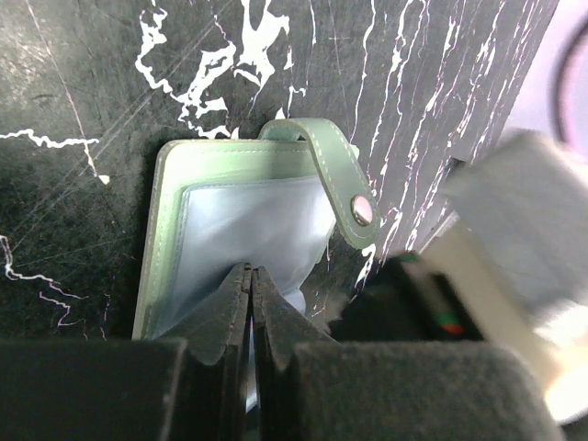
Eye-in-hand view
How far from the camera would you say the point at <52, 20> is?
Around 6.4 centimeters.
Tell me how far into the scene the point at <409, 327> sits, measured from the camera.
Around 12.2 centimeters.
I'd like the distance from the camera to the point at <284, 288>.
Around 18.2 centimeters.
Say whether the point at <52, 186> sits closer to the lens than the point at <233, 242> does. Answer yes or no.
Yes.
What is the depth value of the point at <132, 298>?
Around 11.1 centimeters.
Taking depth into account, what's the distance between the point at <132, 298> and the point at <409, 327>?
Around 8.2 centimeters.
